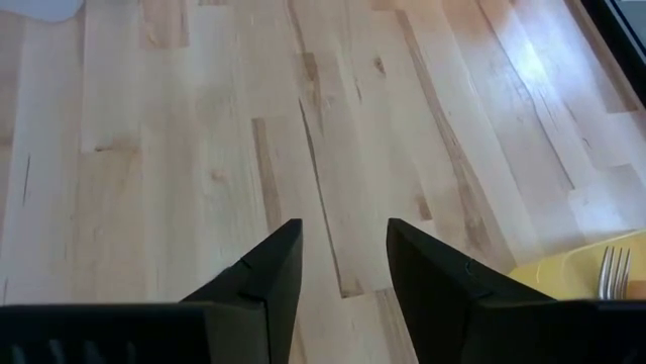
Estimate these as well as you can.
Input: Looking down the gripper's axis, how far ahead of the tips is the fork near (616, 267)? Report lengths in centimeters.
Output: 13.3 cm
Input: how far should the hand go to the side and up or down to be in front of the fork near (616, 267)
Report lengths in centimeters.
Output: 23.3 cm to the right / 10.7 cm down
